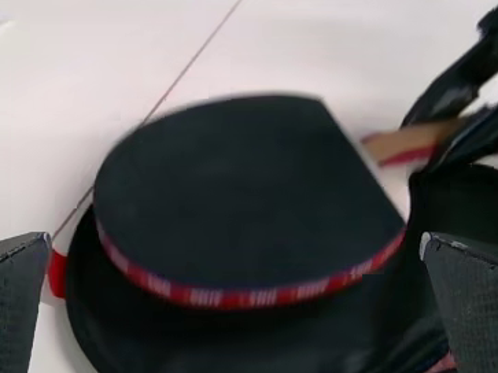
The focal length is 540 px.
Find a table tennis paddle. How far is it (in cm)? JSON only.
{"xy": [236, 202], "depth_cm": 27.2}
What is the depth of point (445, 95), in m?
0.309
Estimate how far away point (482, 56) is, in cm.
29.3
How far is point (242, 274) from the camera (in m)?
0.242
